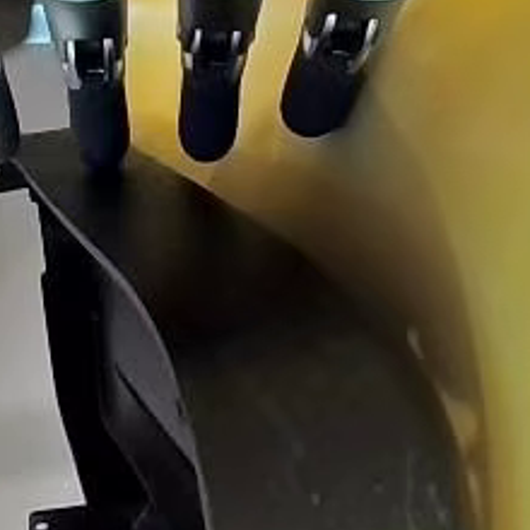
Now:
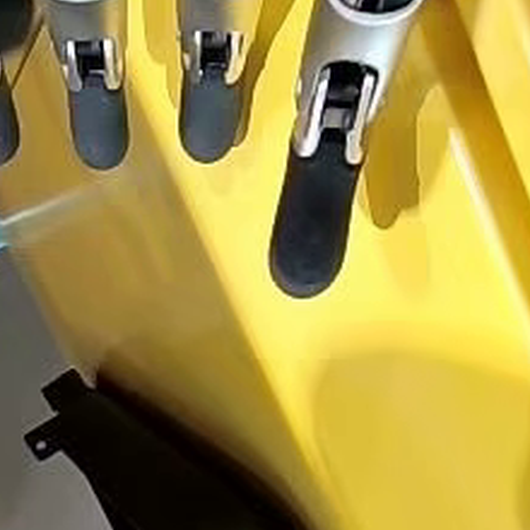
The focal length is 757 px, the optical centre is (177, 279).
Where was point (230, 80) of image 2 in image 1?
on the gripper
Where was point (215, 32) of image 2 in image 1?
on the gripper
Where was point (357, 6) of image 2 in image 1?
on the gripper
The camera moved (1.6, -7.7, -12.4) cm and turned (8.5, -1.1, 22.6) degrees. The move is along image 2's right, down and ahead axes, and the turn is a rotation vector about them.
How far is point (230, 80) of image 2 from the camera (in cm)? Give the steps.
Match in image 1: it moves with the camera, so can't triangulate
Depth: about 15.1 cm
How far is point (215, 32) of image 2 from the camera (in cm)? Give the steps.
Match in image 1: it moves with the camera, so can't triangulate
Depth: about 13.7 cm
